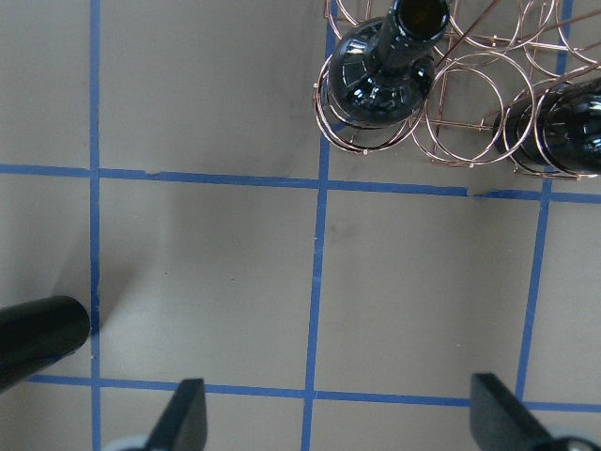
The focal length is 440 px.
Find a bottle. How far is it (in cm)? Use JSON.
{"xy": [380, 77], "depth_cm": 26.8}
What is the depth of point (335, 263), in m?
0.477
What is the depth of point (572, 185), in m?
0.462
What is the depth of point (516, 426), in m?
0.113
